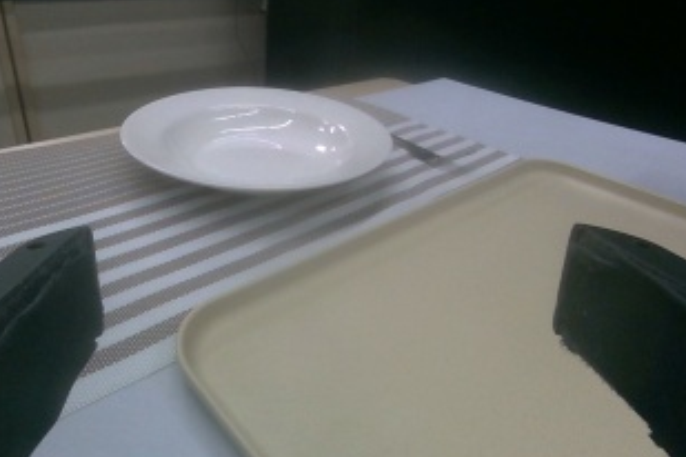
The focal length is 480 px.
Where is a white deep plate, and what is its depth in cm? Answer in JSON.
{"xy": [249, 140], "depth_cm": 43.4}
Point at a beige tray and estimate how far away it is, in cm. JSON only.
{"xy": [380, 367], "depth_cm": 22.1}
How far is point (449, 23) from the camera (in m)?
1.119
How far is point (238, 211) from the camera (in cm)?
33.8
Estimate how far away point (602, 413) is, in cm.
20.7
